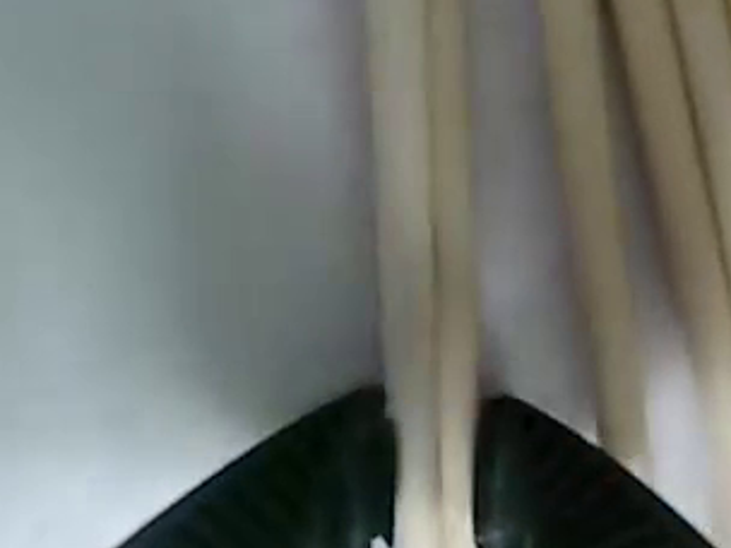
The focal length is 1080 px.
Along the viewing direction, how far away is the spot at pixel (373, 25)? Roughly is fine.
11 centimetres
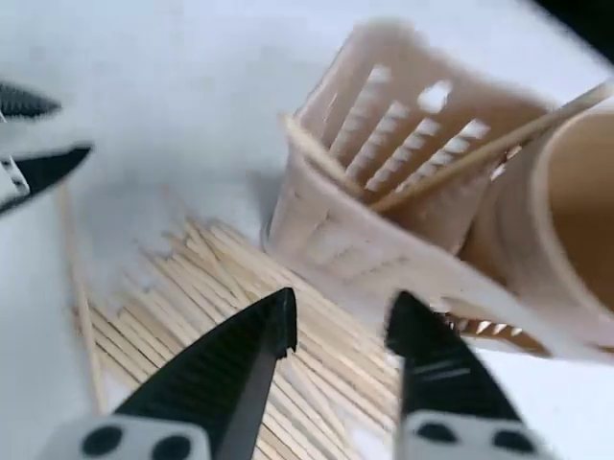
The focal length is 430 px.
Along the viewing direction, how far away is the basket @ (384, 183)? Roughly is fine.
30 centimetres
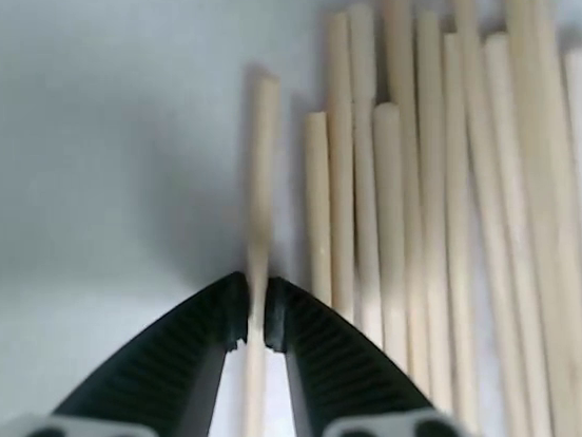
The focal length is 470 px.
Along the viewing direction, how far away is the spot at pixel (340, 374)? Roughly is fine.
9 centimetres
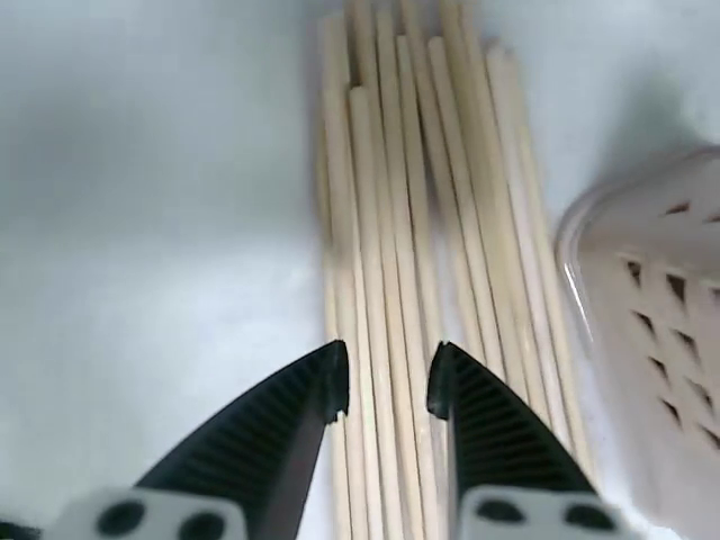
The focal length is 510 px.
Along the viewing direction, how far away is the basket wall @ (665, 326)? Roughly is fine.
13 centimetres
